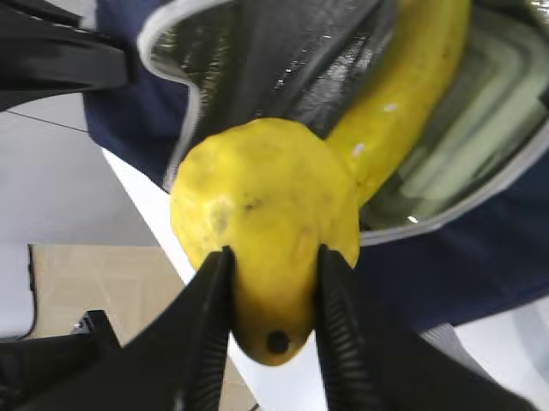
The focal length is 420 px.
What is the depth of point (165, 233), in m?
0.473
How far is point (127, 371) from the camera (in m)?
0.065
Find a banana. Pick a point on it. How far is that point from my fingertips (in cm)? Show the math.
Where the fingertips would meet: at (272, 277), depth ≈ 12.1 cm
Banana: at (380, 128), depth ≈ 22.7 cm
Forward = object depth - fingertip depth = 22.7 - 12.1 = 10.6 cm
Right of the fingertips ≈ 5.7 cm
Down from the fingertips ≈ -5.8 cm
Total distance = √(forward² + right² + down²) = √(10.6² + 5.7² + (-5.8)²) = 13.4 cm
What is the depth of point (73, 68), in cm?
18.2
